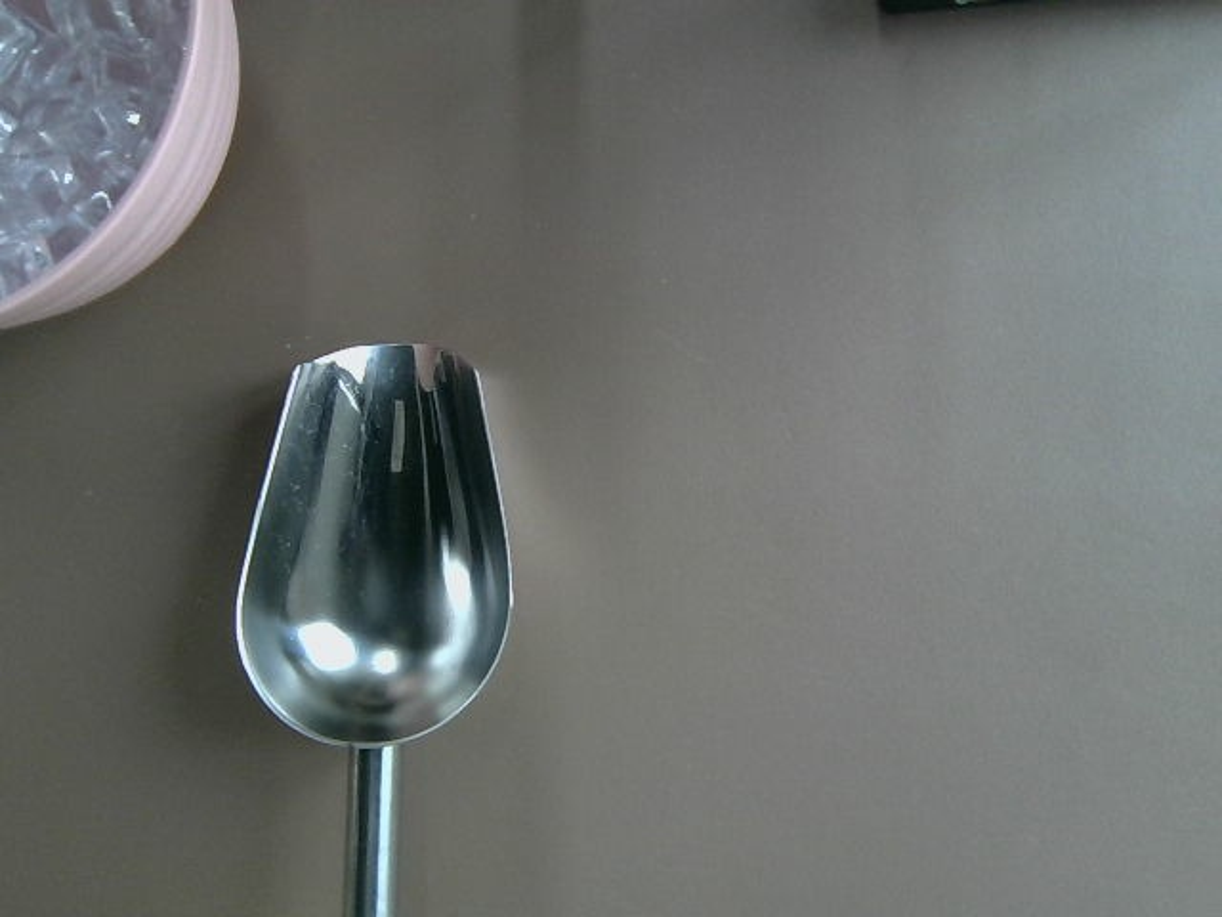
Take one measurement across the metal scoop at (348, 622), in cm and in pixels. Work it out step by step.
True size ≈ 9.5 cm
Endpoints: (237, 600), (499, 653)
Apparent size = sqrt((499 - 237)^2 + (653 - 600)^2) = 267 px
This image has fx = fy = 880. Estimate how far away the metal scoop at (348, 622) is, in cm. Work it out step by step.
Distance from the camera = focal length * true size / apparent size = 880 * 9.5 / 267 = 31.3 cm
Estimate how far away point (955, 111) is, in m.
0.342
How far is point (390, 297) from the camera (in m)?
0.349
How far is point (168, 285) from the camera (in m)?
0.352
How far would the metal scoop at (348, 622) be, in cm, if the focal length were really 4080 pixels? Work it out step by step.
Distance from the camera = focal length * true size / apparent size = 4080 * 9.5 / 267 = 145.2 cm
